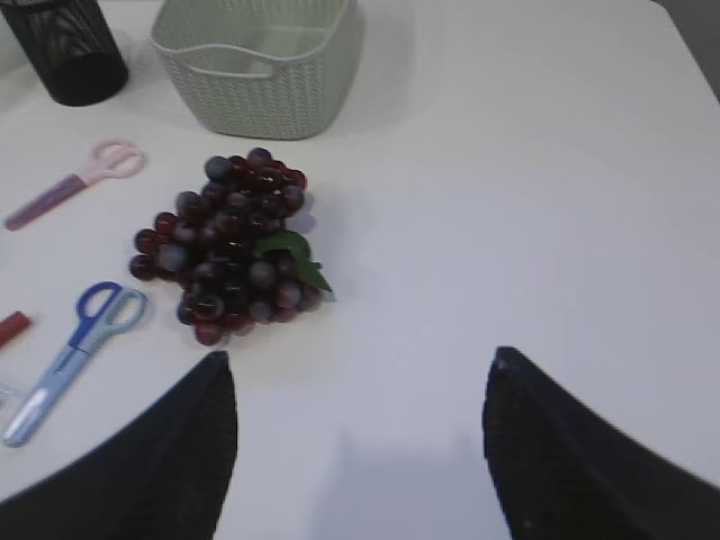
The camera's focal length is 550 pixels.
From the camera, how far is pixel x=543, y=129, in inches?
about 19.5 in
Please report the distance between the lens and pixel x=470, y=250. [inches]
about 16.4 in
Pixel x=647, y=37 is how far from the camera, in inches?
about 22.5 in
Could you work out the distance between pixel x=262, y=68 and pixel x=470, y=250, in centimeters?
about 21.2 cm
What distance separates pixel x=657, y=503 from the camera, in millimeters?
about 66 mm
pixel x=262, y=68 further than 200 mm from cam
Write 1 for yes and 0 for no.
1
